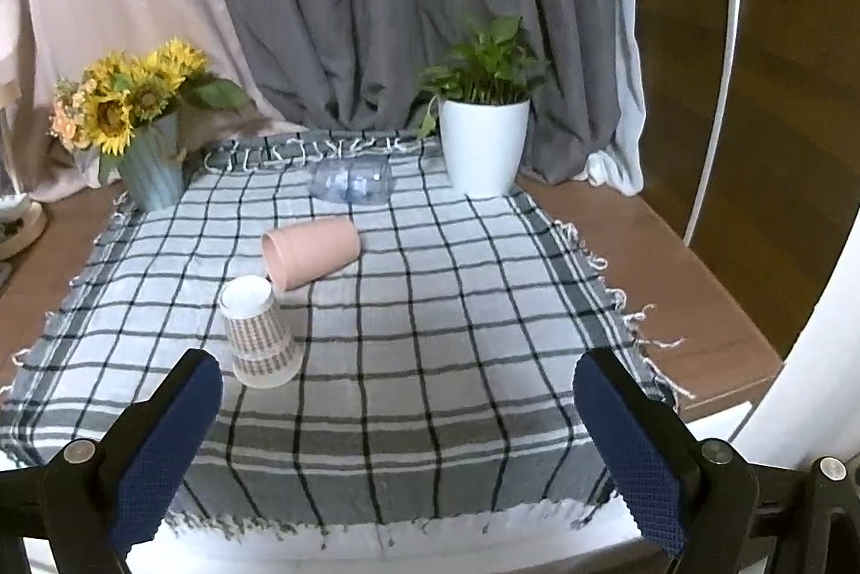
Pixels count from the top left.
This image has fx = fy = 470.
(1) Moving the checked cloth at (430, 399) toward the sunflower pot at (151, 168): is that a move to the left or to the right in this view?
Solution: left
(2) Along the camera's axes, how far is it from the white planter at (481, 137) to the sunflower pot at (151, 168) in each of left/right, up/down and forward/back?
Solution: left: 52.6 centimeters, down: 3.5 centimeters and forward: 2.9 centimeters
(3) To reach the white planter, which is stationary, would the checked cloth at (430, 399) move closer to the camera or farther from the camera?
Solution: farther
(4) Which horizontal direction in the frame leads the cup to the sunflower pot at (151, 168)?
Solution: left
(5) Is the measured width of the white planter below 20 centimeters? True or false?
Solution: true
